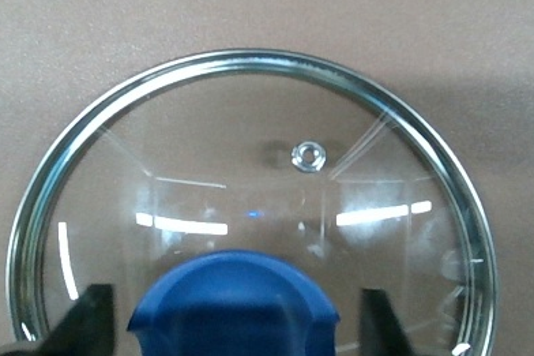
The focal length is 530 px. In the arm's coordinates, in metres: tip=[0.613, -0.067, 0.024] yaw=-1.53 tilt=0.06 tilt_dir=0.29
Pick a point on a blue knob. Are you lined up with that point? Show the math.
Blue knob: at (233, 328)
Going straight down, the gripper lands at: (236, 328)
Gap right in the picture ≈ 0.002 m
Gap up in the picture ≈ 0.013 m
Picture right, in the arm's axes = (cos(yaw), sin(yaw)) = (cos(-1.53), sin(-1.53)) = (0.041, -0.999)
Picture up, in the arm's axes = (-sin(yaw), cos(yaw)) = (0.999, 0.041)
Move = gap right · picture right + gap up · picture up = 0.002 · (0.041, -0.999) + 0.013 · (0.999, 0.041) = (0.013, -0.001) m
Target = tip + move = (0.613, -0.067) + (0.013, -0.001) = (0.626, -0.068) m
Distance to move = √(0.013² + (-0.001)²) = 0.013 m
Lined up (within 0.02 m)? 0.013 < 0.02, so yes
